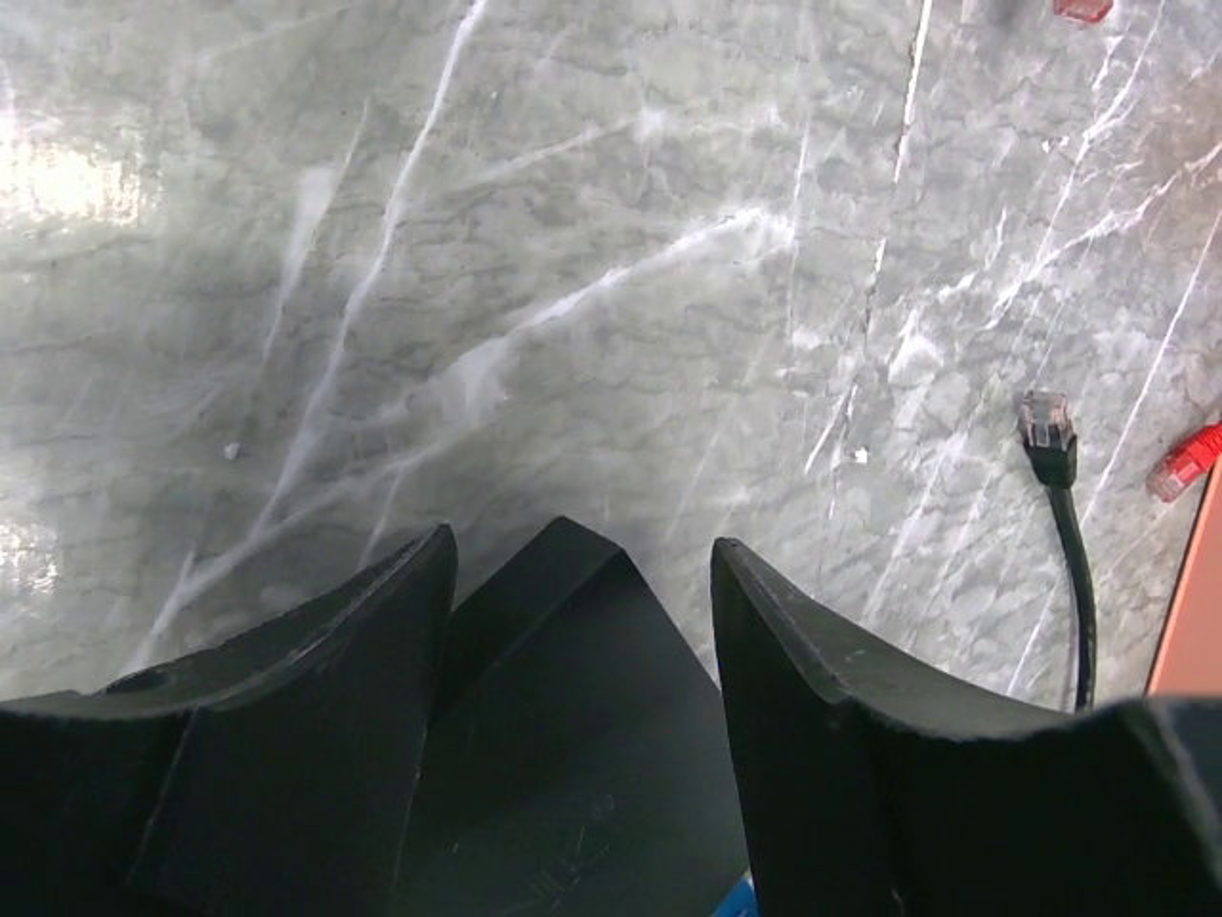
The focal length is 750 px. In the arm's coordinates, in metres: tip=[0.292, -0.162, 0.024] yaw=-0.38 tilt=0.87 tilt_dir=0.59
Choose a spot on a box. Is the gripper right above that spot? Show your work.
Box: pixel (554, 726)
Spot straight below the gripper: (561, 543)
Gap right in the image ~ -0.008 m
Gap up in the image ~ -0.033 m
Image right, in the arm's axes = (cos(yaw), sin(yaw)) = (cos(-0.38), sin(-0.38)) = (0.929, -0.371)
Image up, in the arm's axes = (-sin(yaw), cos(yaw)) = (0.371, 0.929)
Move = gap right * image right + gap up * image up = -0.008 * (0.929, -0.371) + (-0.033) * (0.371, 0.929) = (-0.020, -0.028) m
Target = tip + move = (0.292, -0.162) + (-0.020, -0.028) = (0.272, -0.190) m
Length of the move = sqrt((-0.020)**2 + (-0.028)**2) = 0.034 m
Lined up (within 0.02 m)? 0.034 >= 0.02, so no
